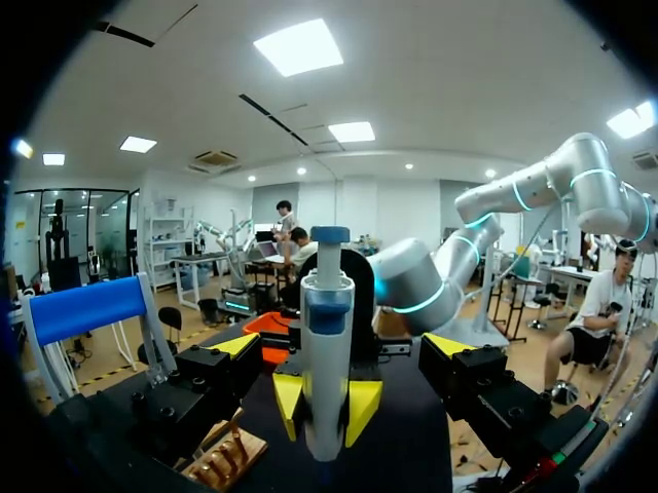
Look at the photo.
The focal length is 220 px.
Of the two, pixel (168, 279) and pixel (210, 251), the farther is pixel (210, 251).
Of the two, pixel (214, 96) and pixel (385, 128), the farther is pixel (385, 128).
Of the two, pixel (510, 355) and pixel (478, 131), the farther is pixel (478, 131).
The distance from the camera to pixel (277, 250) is 2.95 metres.
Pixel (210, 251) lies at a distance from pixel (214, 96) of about 4.02 metres.
